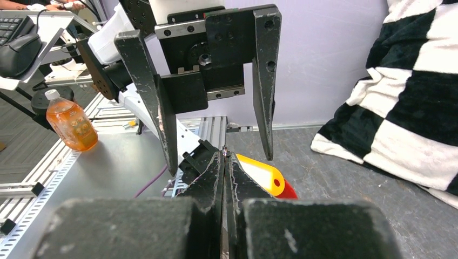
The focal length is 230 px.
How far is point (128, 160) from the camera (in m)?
0.698
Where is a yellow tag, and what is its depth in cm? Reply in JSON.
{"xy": [260, 172], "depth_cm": 16.0}
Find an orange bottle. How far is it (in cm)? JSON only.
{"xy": [70, 124], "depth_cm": 67.4}
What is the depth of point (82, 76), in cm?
112.8
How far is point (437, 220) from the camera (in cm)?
47.6
